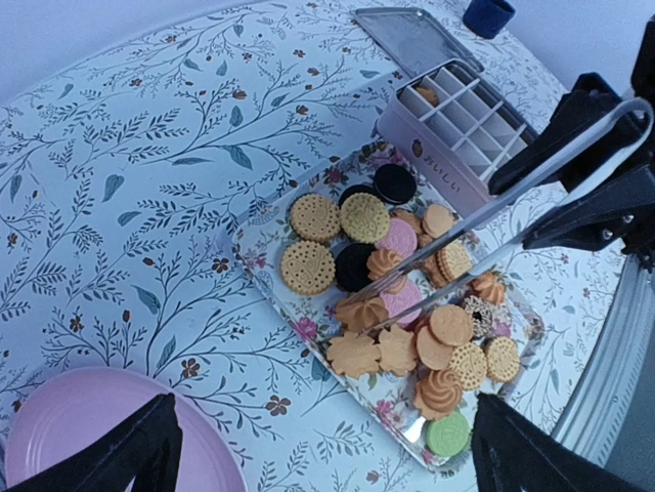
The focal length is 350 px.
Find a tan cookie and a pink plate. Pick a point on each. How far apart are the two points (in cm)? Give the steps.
Tan cookie: pixel (308, 261), depth: about 29.5 cm
Pink plate: pixel (69, 412), depth: about 19.7 cm
Gap across the image: about 21.7 cm
Depth gap = 29.5 - 19.7 = 9.8 cm
Total distance = sqrt(gap across the image^2 + depth gap^2) = sqrt(21.7^2 + 9.8^2) = 23.8 cm
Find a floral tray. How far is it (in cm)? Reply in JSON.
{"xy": [264, 233], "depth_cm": 30.6}
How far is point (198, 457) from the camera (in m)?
0.218
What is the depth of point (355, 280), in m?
0.296
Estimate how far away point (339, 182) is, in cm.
34.7
